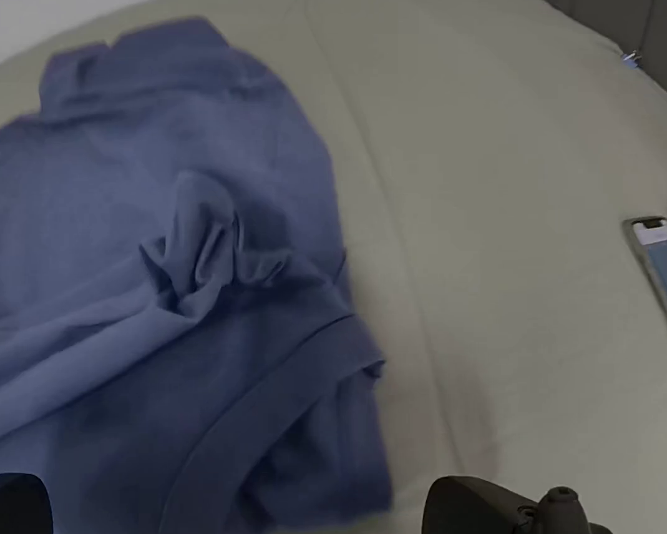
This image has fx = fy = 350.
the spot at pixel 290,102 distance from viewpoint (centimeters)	24
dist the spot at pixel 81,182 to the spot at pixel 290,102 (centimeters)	17
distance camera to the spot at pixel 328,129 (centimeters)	20
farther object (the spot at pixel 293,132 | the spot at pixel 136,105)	spot at pixel 136,105
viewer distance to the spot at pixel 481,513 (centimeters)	8
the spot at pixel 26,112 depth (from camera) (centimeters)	25
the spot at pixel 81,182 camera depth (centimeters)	22
